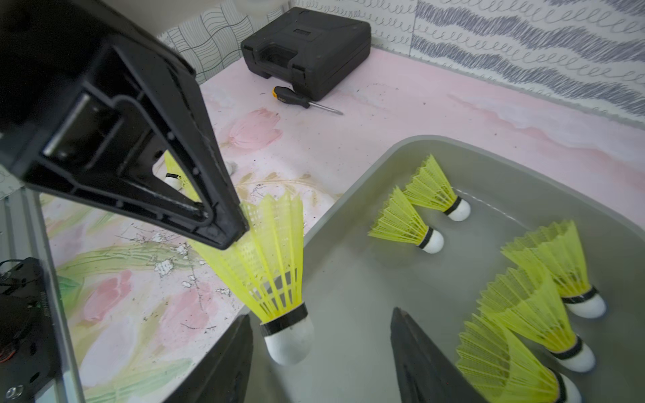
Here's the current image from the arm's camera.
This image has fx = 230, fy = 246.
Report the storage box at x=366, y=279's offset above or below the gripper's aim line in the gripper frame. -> down by 4.3 in
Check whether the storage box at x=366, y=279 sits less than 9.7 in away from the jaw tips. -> yes
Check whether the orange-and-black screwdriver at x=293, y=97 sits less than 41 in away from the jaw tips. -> yes
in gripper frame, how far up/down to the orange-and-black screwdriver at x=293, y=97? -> up by 2.1 in
